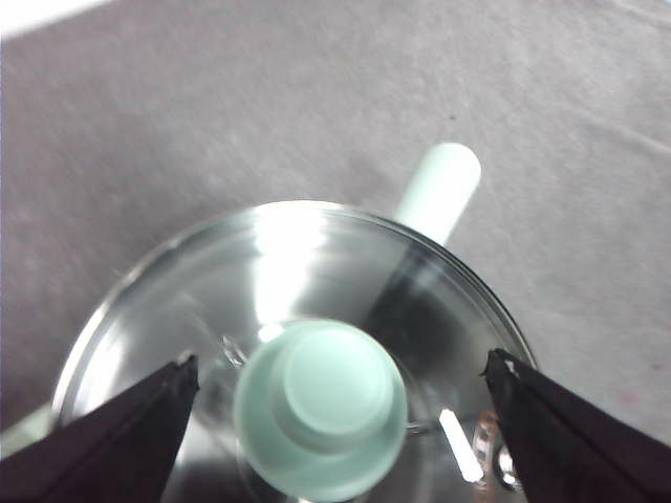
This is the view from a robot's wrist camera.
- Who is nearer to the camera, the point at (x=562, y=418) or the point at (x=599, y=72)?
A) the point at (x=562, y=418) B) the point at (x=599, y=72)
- A
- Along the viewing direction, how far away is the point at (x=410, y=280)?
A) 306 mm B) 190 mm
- B
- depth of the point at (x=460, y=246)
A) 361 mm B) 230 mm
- A
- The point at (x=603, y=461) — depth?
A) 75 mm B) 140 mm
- A
